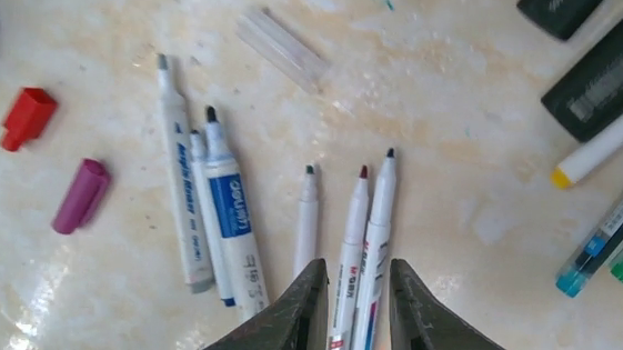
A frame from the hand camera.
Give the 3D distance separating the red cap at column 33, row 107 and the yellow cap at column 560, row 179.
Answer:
0.242m
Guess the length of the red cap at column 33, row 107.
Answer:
0.035m
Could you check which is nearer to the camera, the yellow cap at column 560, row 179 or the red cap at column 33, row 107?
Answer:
the yellow cap
